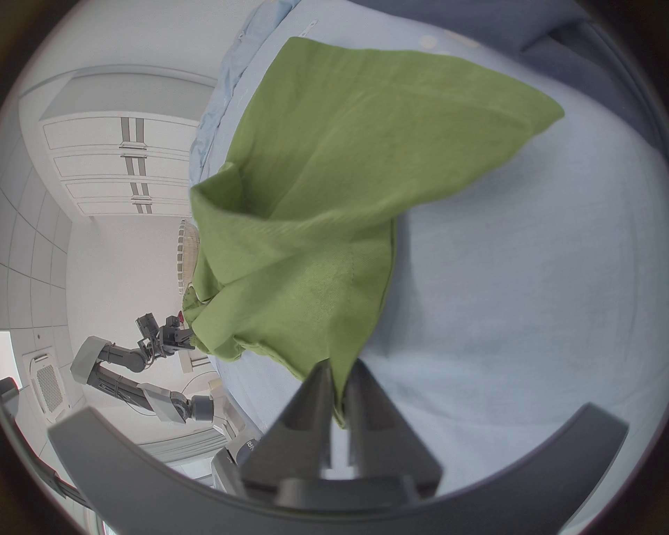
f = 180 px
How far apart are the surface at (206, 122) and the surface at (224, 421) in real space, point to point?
41.1 in
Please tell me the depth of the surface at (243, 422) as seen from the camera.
11.8 in
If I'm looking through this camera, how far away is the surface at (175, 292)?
98.5 in
